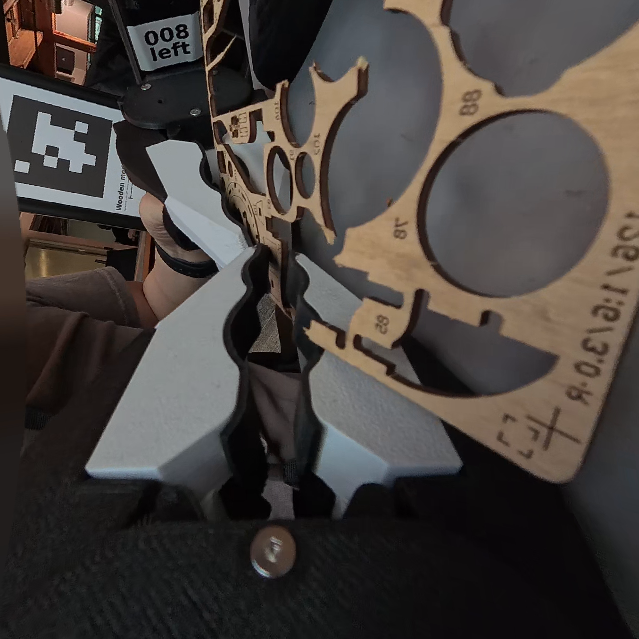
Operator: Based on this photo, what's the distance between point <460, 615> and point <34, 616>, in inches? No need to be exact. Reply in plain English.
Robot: Point <460, 615> and point <34, 616> are 2 in apart.
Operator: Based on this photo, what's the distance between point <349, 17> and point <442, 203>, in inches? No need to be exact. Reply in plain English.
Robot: Point <349, 17> and point <442, 203> are 4 in apart.
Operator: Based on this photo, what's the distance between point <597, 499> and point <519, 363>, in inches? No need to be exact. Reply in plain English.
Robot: Point <597, 499> and point <519, 363> are 1 in apart.
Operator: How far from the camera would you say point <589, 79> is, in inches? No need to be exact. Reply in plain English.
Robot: Looking through the camera, point <589, 79> is about 2 in away.
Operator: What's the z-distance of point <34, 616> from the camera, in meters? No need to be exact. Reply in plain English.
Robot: The range from the camera to point <34, 616> is 0.04 m.
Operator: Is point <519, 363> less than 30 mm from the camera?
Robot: no
